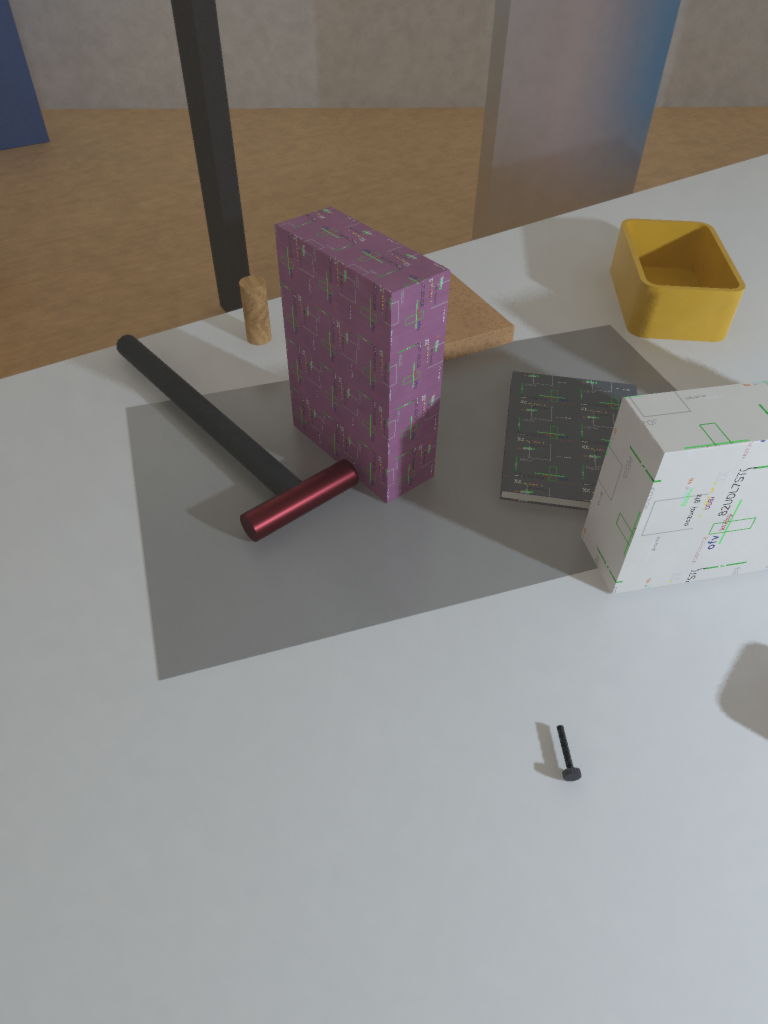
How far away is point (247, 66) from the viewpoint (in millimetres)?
3517

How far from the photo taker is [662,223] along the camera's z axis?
0.943 meters

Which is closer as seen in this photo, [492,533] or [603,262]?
[492,533]

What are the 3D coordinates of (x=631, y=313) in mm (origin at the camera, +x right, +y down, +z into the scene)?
(293, -235, 860)

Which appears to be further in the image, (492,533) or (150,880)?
(492,533)

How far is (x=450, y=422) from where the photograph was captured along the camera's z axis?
742 millimetres

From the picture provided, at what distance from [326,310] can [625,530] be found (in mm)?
292

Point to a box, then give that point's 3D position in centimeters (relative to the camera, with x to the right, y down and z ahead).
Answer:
(363, 346), at (-1.6, -13.0, 56.8)

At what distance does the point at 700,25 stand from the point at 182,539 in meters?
4.093

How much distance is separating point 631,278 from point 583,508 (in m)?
0.369

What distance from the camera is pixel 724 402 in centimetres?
52.2

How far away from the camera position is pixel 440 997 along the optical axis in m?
0.390

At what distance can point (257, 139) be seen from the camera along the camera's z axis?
3.329 meters

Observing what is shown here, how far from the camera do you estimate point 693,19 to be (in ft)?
11.410

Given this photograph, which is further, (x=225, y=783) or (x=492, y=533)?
(x=492, y=533)

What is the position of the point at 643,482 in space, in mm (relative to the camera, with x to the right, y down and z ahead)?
(183, -21, 512)

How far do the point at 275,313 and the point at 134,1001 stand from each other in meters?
0.714

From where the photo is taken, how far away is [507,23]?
5.842 feet

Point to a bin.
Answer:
[675,265]
